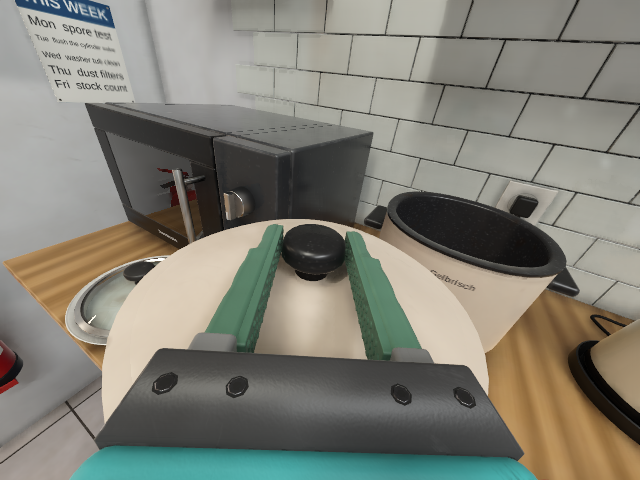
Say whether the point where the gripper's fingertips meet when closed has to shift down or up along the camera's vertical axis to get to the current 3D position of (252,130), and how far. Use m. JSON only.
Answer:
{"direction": "up", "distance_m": 0.178}

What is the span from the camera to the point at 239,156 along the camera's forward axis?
30.2cm

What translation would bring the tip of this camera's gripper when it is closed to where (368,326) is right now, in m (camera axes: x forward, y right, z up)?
(-0.074, 0.024, -0.036)

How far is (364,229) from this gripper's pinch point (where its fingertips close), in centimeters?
55.5

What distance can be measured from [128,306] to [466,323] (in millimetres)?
231

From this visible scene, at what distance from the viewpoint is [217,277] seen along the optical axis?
6.19 inches

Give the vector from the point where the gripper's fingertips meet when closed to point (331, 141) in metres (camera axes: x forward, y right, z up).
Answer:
(0.211, 0.023, 0.159)

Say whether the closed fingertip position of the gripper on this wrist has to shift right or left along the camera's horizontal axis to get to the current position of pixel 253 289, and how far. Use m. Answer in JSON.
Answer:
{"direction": "left", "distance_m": 0.023}

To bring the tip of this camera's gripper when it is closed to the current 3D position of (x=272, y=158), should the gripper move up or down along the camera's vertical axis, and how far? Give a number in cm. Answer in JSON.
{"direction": "up", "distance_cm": 9.6}

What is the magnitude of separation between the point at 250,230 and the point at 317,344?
0.472 ft

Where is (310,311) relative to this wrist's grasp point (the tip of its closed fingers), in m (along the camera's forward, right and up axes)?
(-0.032, -0.001, -0.043)

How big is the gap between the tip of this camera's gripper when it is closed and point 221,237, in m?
0.103

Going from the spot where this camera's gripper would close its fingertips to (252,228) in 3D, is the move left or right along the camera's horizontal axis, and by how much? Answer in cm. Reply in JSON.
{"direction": "left", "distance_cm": 6.5}

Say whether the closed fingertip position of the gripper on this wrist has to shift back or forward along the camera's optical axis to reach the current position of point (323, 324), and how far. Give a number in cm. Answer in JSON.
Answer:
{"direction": "back", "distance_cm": 3.8}

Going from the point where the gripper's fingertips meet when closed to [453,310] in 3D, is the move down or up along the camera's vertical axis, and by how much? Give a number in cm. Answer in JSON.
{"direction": "down", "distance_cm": 5.4}

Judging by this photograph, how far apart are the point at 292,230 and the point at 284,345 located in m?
0.069

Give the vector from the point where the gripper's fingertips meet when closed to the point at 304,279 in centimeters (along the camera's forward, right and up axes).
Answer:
(-1.3, -0.6, -2.7)

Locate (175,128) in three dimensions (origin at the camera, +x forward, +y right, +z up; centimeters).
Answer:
(34.2, -21.2, 16.3)

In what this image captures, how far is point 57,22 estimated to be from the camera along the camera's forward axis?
641 mm

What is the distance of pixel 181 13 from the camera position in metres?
0.730
